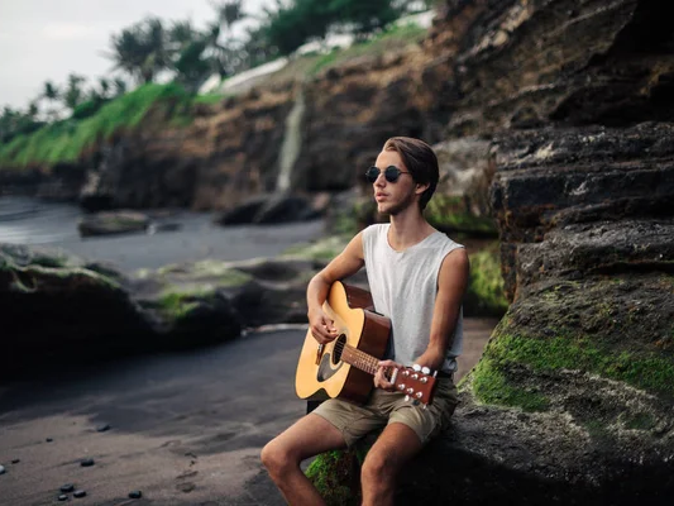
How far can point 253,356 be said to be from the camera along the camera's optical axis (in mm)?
6610

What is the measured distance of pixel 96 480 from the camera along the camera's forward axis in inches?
153

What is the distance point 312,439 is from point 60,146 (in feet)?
137

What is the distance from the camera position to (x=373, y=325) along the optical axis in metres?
2.61

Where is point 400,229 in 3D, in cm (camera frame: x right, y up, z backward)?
(27, 10, -272)

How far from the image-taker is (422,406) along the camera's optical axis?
2.51 metres

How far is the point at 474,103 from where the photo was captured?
935cm

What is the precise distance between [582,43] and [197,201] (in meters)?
26.2

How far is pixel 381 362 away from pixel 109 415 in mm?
3504

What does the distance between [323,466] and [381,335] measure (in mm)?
854

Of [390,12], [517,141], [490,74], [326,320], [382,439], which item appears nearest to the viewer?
[382,439]

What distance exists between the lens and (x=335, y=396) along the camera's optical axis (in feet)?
8.56

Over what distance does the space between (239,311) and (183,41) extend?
167 feet

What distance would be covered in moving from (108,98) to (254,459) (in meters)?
50.7

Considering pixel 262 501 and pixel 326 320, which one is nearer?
pixel 326 320

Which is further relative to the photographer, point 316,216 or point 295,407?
point 316,216

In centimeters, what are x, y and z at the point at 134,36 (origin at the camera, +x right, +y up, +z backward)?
(-1831, 1962, -5763)

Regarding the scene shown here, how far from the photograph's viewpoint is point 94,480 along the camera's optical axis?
3880 mm

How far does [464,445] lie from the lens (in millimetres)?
2601

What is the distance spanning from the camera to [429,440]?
2570 mm

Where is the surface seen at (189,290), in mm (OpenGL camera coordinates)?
(-1717, -433, -7405)

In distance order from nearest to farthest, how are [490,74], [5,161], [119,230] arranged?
1. [490,74]
2. [119,230]
3. [5,161]

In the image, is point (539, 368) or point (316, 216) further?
point (316, 216)
